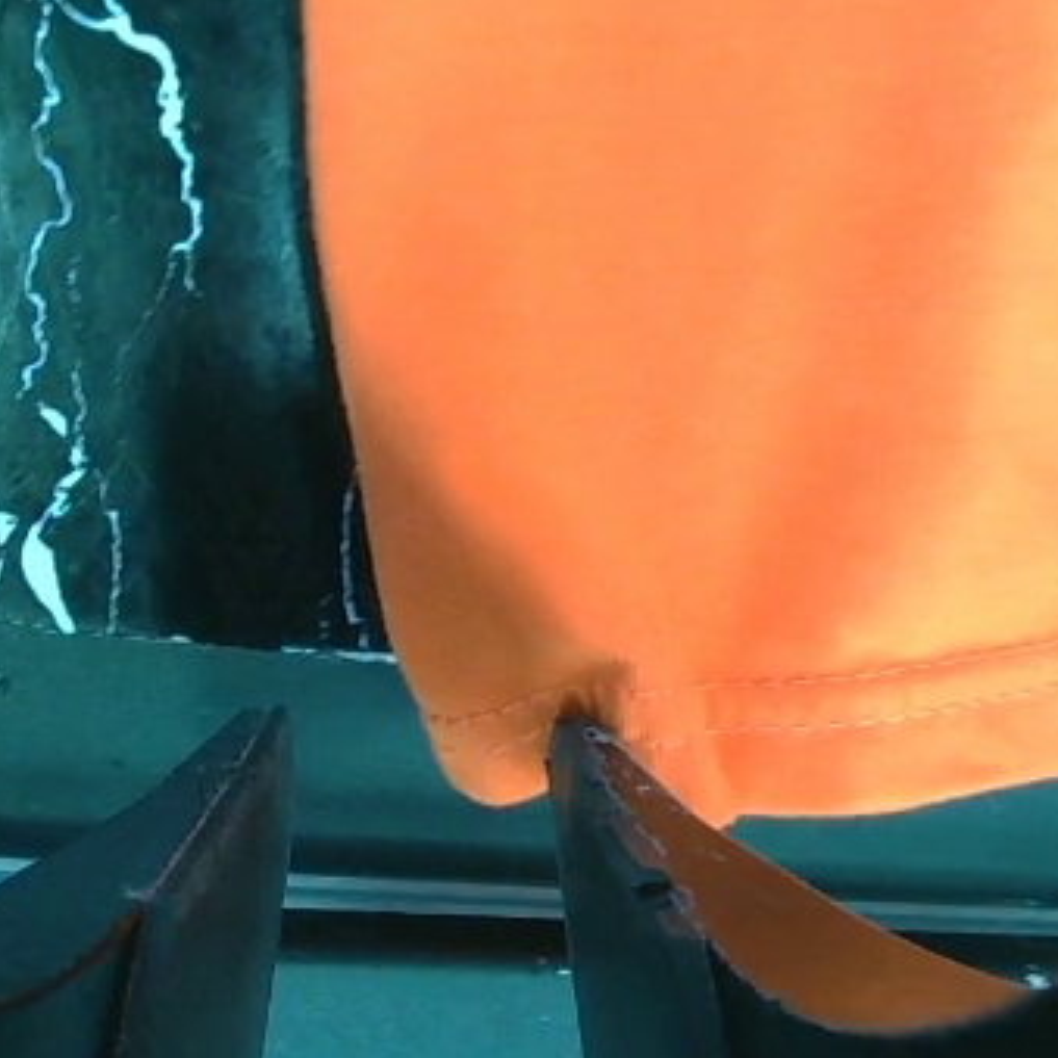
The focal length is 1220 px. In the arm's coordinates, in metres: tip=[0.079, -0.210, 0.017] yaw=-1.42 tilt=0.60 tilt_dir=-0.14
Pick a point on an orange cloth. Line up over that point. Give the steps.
Orange cloth: at (878, 260)
Where the gripper would land: (411, 740)
Gap right in the picture ~ 0.052 m
Gap up in the picture ~ 0.059 m
Picture right, in the arm's axes = (cos(yaw), sin(yaw)) = (cos(-1.42), sin(-1.42)) = (0.150, -0.989)
Picture up, in the arm's axes = (-sin(yaw), cos(yaw)) = (0.989, 0.150)
Move = gap right * picture right + gap up * picture up = 0.052 * (0.150, -0.989) + 0.059 * (0.989, 0.150) = (0.066, -0.043) m
Goal = tip + move = (0.079, -0.210) + (0.066, -0.043) = (0.145, -0.253) m
Distance to move = sqrt(0.066**2 + (-0.043)**2) = 0.079 m
Lined up before moving (within 0.02 m)? 0.079 >= 0.02, so no
